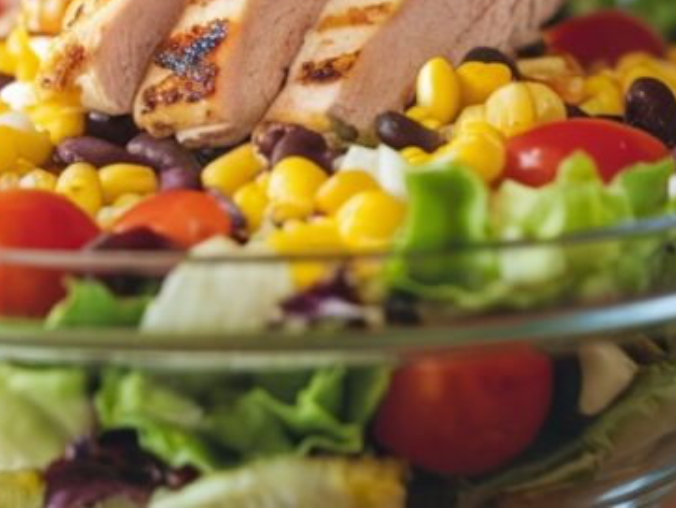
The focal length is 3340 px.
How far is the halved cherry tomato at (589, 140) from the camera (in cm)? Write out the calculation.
Endpoints: (505, 162), (669, 150)
Real size ≈ 2.6 cm
Size in pixels = √((669 − 505)² + (162 − 150)²) = 164 px
Depth = focal length × real size ÷ size in pixels = 3340 × 2.6 ÷ 164 = 53.0 cm
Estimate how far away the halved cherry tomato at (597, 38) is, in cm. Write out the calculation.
Endpoints: (547, 48), (653, 29)
Real size ≈ 2.0 cm
Size in pixels = √((653 − 547)² + (48 − 29)²) = 108 px
Depth = focal length × real size ÷ size in pixels = 3340 × 2.0 ÷ 108 = 61.9 cm
